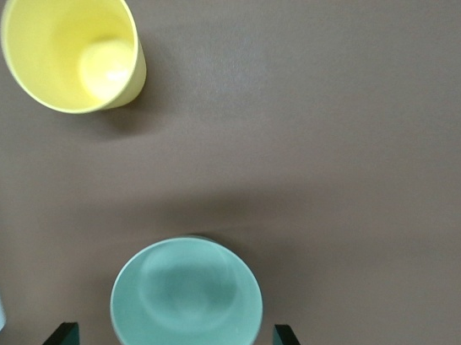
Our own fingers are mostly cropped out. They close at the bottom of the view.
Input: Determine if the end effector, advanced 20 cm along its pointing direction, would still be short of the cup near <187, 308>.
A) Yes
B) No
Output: B
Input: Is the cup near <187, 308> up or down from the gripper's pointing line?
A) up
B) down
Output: B
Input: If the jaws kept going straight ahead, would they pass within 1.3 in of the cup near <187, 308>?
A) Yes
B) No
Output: B
